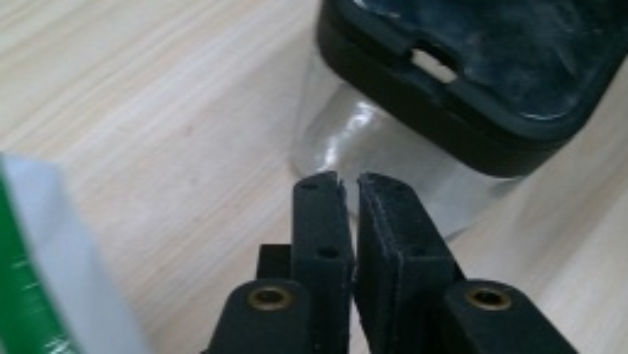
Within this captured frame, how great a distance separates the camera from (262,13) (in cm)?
24.0

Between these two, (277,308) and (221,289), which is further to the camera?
(221,289)

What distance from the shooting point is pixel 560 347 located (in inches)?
2.39

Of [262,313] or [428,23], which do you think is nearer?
[262,313]

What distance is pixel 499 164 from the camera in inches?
5.11

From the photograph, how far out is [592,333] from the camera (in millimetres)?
196

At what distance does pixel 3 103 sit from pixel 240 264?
0.109 metres

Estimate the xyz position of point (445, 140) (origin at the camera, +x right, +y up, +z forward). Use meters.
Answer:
(0.033, 0.009, 0.133)

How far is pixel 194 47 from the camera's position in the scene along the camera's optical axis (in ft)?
0.742

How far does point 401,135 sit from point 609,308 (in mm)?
123

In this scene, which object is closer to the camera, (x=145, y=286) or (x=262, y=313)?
(x=262, y=313)

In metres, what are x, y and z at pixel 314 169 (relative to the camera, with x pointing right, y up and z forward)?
(0.000, 0.002, 0.192)

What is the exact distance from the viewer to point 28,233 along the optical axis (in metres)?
0.100

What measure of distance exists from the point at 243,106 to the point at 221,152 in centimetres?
2.3

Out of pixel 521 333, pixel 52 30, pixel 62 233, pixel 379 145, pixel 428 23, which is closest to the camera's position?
pixel 521 333

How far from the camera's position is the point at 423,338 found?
0.077 metres

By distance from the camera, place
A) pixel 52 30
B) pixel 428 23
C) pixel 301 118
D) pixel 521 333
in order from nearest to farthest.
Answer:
pixel 521 333 < pixel 428 23 < pixel 301 118 < pixel 52 30

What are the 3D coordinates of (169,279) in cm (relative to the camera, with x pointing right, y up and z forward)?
(-5.0, -3.6, 18.1)

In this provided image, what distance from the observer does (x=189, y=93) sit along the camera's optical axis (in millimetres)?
215

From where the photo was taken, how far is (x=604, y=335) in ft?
0.643

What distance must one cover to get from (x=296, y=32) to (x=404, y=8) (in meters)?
0.114

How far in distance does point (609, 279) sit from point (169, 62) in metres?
0.197

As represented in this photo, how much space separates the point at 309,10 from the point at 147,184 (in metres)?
0.109
